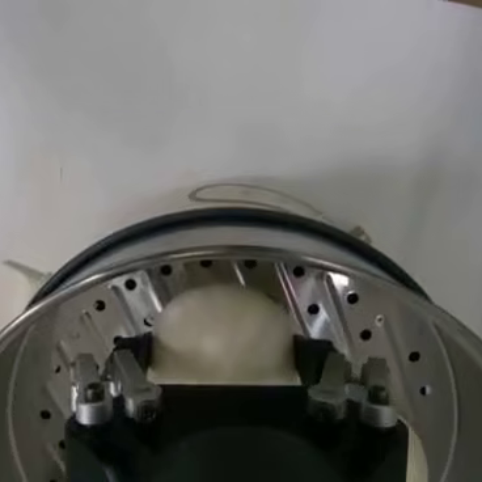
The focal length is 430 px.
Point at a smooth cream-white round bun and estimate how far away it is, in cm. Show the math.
Location: (224, 329)
Opposite edges: (153, 335), (291, 335)
Apparent size = 291 - 153 = 138 px
Physical size: about 7.2 cm
Distance from the camera = focal length * physical size / apparent size = 430 * 7.2 / 138 = 22.4 cm
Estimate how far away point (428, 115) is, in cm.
35.8
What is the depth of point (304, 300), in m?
0.246
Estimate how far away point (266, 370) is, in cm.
21.0
